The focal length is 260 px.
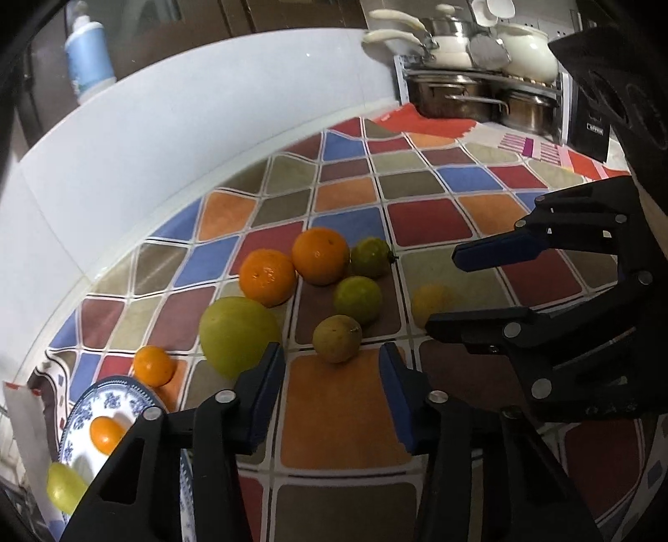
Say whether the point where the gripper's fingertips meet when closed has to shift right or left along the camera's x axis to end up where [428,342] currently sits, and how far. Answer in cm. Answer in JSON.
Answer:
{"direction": "right", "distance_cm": 5.7}

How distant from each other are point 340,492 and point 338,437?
30 mm

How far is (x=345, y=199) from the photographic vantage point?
0.274 m

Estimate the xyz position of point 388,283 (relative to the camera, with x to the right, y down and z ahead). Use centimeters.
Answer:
(4.0, 0.0, 17.7)

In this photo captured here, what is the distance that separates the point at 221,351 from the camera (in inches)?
4.89

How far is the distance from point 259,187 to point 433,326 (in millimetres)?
301

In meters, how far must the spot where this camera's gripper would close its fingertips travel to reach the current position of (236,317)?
0.053

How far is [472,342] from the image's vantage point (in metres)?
0.092

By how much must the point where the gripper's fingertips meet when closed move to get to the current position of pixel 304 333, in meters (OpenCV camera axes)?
(-0.017, -0.002, 0.034)

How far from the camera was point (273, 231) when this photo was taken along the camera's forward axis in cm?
26.2

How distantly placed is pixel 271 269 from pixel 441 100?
1.799 ft

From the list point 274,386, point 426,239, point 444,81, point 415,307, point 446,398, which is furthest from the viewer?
point 444,81

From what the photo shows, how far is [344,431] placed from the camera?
11.6 cm

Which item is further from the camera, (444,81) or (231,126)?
(444,81)

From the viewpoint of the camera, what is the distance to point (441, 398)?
0.238 feet

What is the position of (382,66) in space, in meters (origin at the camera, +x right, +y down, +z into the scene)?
(0.123, -0.517, 0.440)

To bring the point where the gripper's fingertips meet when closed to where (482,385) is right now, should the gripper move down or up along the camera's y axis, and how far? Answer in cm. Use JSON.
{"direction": "down", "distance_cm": 2.0}

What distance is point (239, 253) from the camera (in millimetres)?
250

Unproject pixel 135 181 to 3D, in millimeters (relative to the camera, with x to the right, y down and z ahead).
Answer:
(-244, -127, 233)

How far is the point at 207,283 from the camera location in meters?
0.228

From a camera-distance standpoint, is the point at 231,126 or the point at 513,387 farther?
the point at 231,126

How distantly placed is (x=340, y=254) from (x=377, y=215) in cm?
8.8

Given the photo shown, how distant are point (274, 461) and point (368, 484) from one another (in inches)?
2.00

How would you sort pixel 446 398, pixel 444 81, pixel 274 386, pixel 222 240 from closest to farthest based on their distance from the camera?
1. pixel 446 398
2. pixel 274 386
3. pixel 222 240
4. pixel 444 81

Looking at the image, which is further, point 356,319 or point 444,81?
point 444,81

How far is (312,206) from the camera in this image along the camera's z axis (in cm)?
27.8

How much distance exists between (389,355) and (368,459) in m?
0.056
